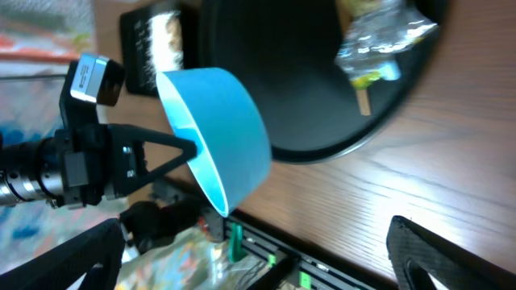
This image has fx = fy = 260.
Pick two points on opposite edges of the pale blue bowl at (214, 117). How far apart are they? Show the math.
Real span ≈ 9.9 cm
Edge pixels: (192, 69), (249, 194)
Span in the image = √((249 − 192)² + (194 − 69)²) = 137 px
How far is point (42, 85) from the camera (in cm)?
77.5
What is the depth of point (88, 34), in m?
0.833
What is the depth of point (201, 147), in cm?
25.3
